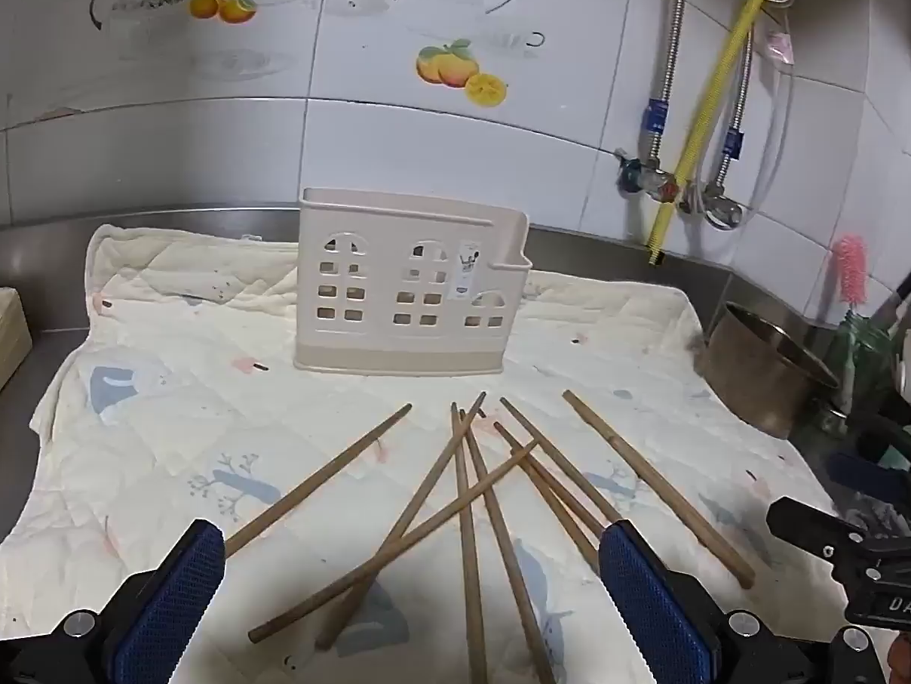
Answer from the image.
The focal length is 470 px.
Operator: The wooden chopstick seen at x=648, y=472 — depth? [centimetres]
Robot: 32.8 centimetres
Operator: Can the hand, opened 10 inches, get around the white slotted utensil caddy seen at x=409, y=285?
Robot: yes
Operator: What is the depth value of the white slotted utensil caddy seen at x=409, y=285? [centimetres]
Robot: 35.4 centimetres
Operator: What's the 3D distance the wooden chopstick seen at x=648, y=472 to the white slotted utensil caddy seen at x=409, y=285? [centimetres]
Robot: 23.9 centimetres
